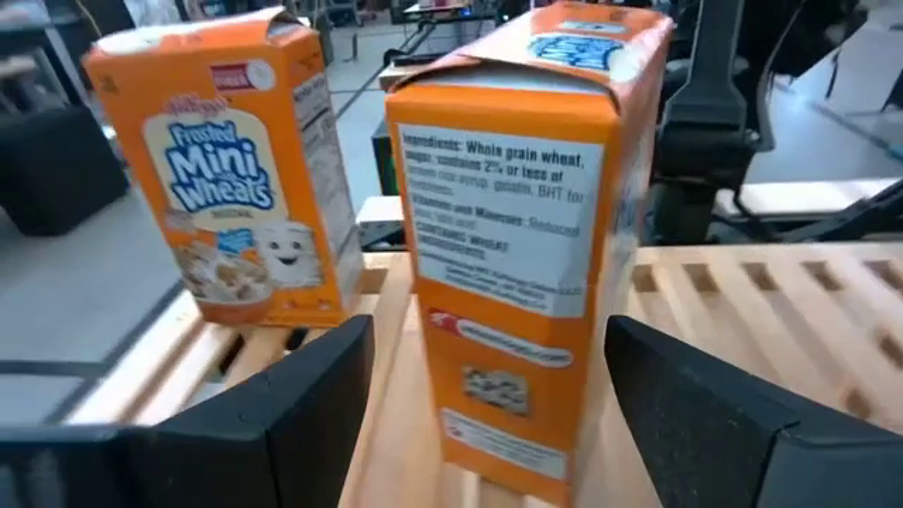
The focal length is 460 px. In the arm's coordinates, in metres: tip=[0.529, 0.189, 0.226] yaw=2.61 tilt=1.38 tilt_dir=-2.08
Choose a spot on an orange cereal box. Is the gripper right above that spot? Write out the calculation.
Orange cereal box: at (212, 85)
Where the gripper would land: (496, 337)
Offset right in the image ≈ -0.086 m
Offset up in the image ≈ 0.079 m
Image right, in the arm's axes = (cos(yaw), sin(yaw)) = (cos(2.61), sin(2.61)) = (-0.862, 0.507)
Image up, in the arm's axes = (-sin(yaw), cos(yaw)) = (-0.507, -0.862)
Move = offset right × image right + offset up × image up = -0.086 × (-0.862, 0.507) + 0.079 × (-0.507, -0.862) = (0.034, -0.112) m
New position = tip + move = (0.529, 0.189) + (0.034, -0.112) = (0.563, 0.077) m
Length of the move = √(0.034² + (-0.112)²) = 0.117 m
Lined up (within 0.02 m)? 0.117 ≥ 0.02, so no
